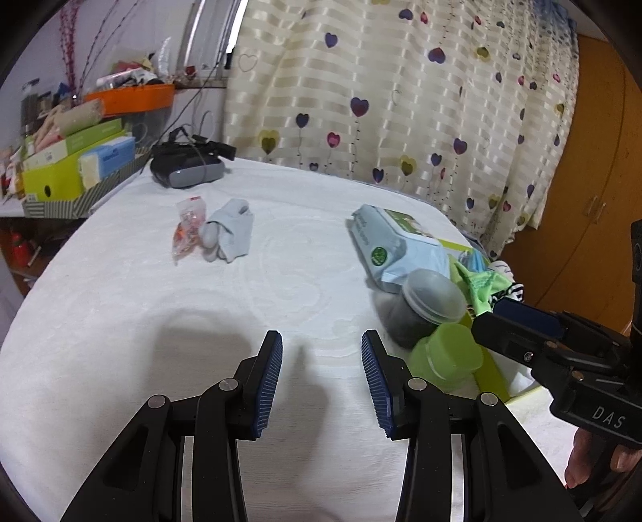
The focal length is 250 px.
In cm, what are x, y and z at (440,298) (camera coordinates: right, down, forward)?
(11.5, 2.5, 21.6)

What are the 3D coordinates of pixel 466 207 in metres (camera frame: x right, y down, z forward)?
(0.599, -0.267, 0.866)

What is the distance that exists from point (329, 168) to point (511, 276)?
620 millimetres

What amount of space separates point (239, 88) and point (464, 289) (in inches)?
25.28

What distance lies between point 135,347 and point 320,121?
705 mm

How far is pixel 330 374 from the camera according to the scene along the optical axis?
194mm

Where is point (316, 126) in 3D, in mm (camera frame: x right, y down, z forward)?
(-10, -425, 631)

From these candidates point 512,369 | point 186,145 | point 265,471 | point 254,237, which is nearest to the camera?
point 265,471

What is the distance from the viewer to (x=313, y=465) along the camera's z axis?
131mm

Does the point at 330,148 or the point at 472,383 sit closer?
the point at 472,383

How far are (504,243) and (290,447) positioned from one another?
1.165m

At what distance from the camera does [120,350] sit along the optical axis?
148 millimetres

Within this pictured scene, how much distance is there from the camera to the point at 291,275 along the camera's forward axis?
10.82 inches

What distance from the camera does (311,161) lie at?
2.300ft

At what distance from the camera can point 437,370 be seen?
0.166 meters

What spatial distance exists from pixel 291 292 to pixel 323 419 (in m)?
0.133

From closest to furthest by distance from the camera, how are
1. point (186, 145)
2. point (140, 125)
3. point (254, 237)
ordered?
point (254, 237) < point (186, 145) < point (140, 125)

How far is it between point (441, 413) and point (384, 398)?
0.81 inches

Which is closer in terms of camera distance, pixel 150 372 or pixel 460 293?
pixel 150 372

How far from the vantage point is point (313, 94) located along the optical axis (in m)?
0.561

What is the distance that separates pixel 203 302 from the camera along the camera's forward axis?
0.705ft

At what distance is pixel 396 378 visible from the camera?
3.19 inches

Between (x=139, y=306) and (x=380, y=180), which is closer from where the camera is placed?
(x=139, y=306)
